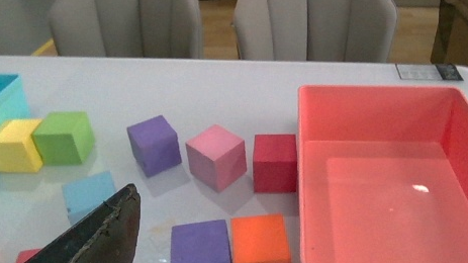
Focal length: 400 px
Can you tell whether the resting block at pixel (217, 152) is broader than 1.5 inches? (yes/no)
Yes
